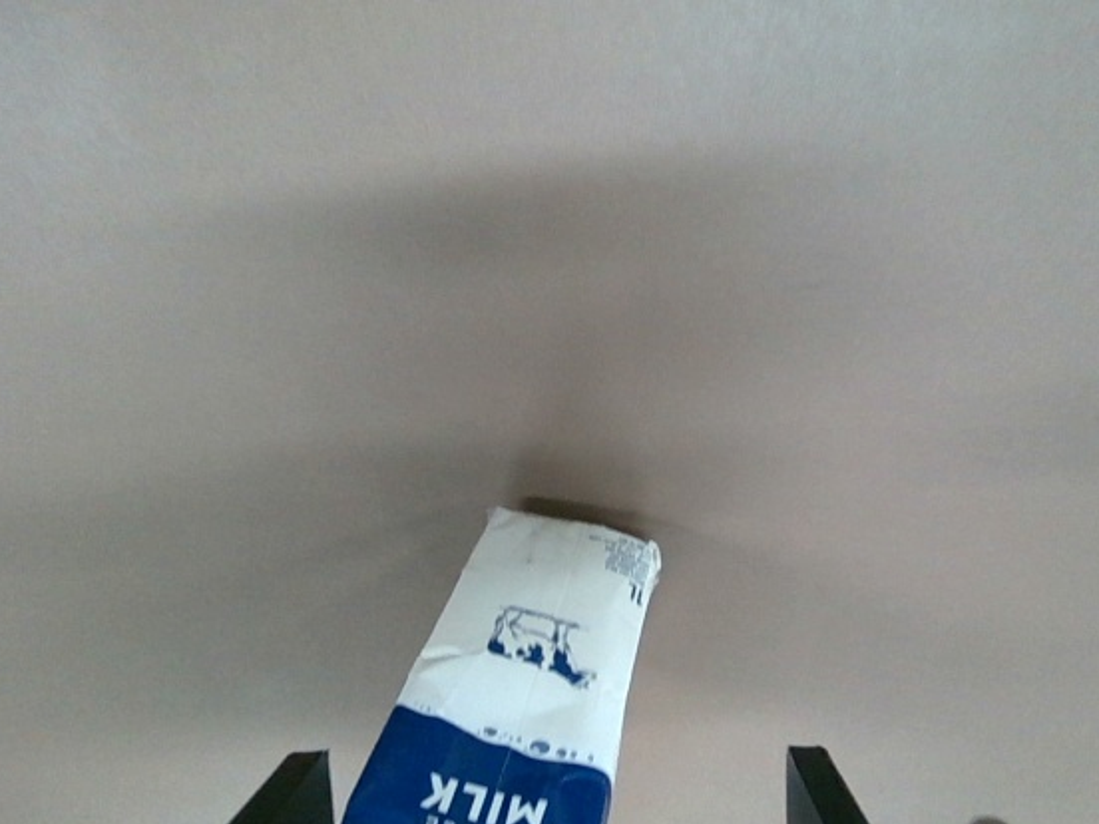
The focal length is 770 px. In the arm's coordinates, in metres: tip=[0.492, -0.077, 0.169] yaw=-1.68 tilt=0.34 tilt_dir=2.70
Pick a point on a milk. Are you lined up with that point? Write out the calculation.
Milk: at (536, 679)
Spot straight below the gripper: (626, 448)
Error right in the image ~ -0.015 m
Error up in the image ~ -0.021 m
Image right, in the arm's axes = (cos(yaw), sin(yaw)) = (cos(-1.68), sin(-1.68)) = (-0.109, -0.994)
Image up, in the arm's axes = (-sin(yaw), cos(yaw)) = (0.994, -0.109)
Move = error right * image right + error up * image up = -0.015 * (-0.109, -0.994) + (-0.021) * (0.994, -0.109) = (-0.019, 0.017) m
Goal = tip + move = (0.492, -0.077) + (-0.019, 0.017) = (0.473, -0.060) m
Distance to move = sqrt((-0.019)**2 + 0.017**2) = 0.025 m
Lined up (within 0.02 m)? 0.025 >= 0.02, so no
